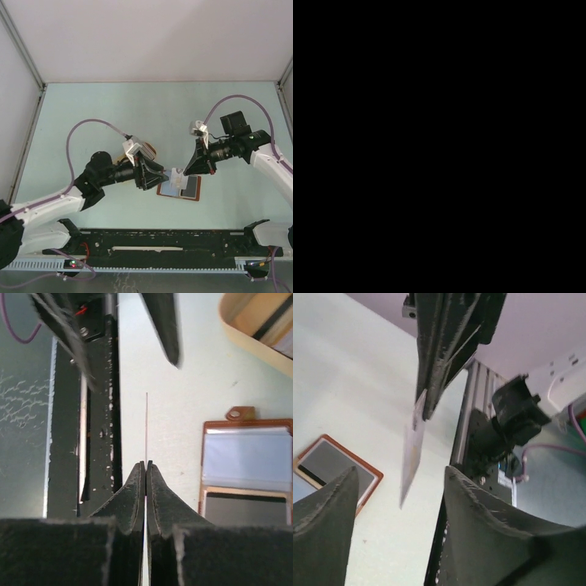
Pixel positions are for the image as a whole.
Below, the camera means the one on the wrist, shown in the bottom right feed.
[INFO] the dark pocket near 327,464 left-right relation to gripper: left
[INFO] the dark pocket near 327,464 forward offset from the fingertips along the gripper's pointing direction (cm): 11.1
